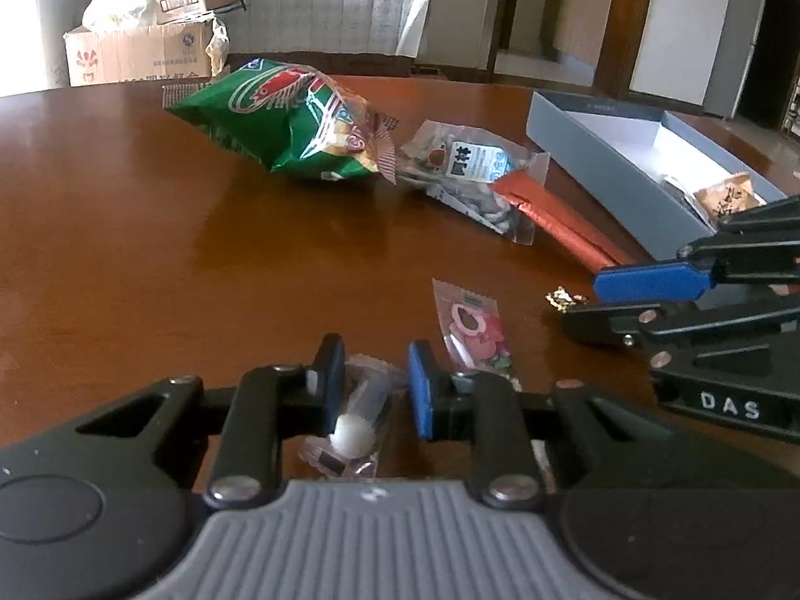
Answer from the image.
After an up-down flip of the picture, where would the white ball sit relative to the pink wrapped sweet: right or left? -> left
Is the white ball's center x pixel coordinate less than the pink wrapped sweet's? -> yes
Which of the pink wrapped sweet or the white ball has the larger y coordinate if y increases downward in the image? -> the white ball
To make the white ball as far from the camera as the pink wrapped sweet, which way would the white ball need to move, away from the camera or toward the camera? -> away from the camera
